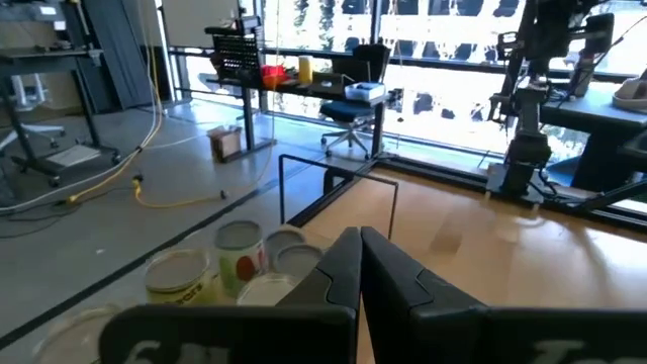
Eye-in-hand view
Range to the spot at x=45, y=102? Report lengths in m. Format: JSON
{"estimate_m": 3.64}
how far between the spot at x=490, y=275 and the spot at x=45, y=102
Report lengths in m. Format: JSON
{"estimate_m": 4.74}
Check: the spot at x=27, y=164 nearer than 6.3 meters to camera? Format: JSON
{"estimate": true}
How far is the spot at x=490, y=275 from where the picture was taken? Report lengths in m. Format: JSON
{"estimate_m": 0.56}
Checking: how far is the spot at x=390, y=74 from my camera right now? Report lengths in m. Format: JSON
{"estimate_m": 3.46}
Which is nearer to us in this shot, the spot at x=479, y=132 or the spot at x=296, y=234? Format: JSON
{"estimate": "spot at x=296, y=234"}
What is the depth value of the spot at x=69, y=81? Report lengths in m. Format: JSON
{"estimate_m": 3.54}
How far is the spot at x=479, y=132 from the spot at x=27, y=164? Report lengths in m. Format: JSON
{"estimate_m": 3.98}
